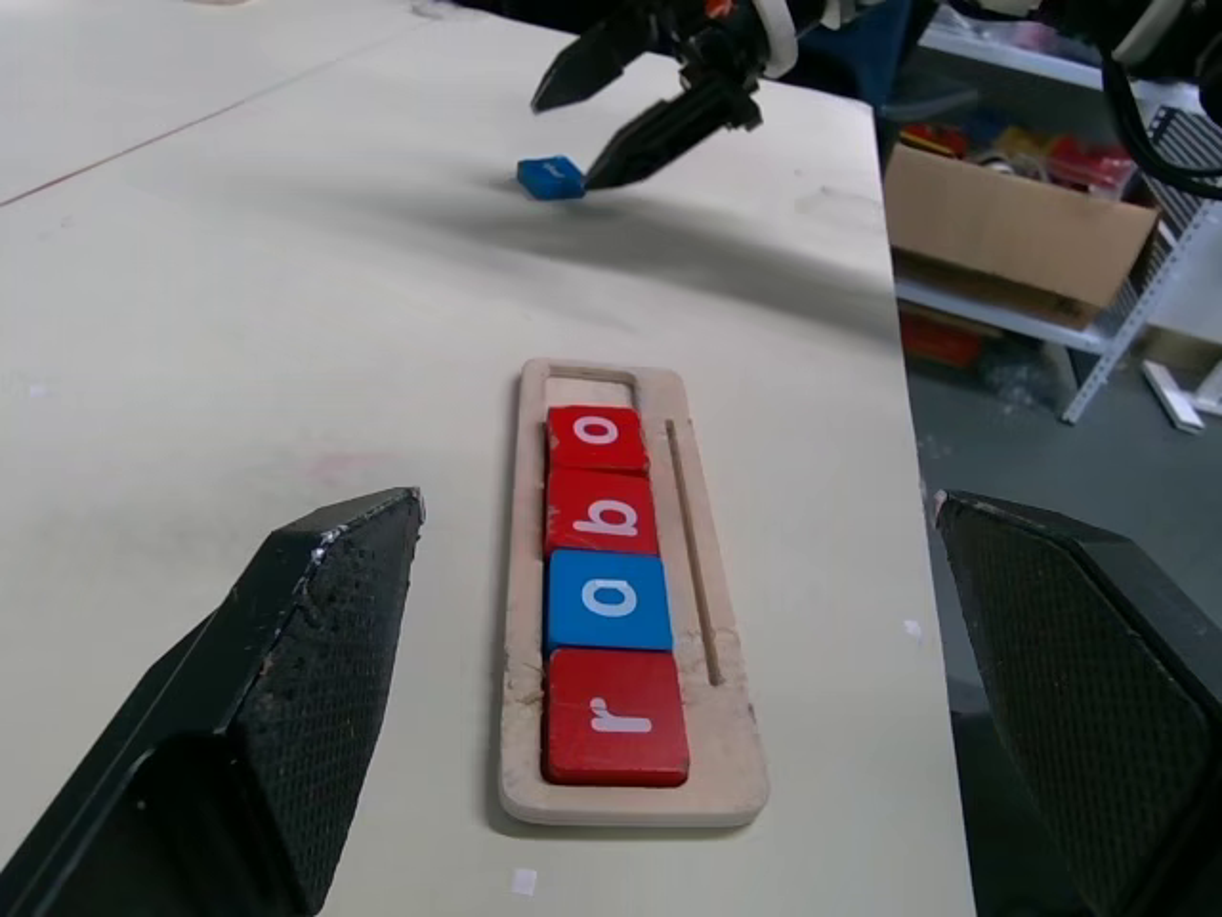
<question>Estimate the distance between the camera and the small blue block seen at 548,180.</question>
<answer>41.5 cm.</answer>
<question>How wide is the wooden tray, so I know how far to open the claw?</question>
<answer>6.3 cm.</answer>
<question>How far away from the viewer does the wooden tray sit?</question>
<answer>17.4 cm.</answer>
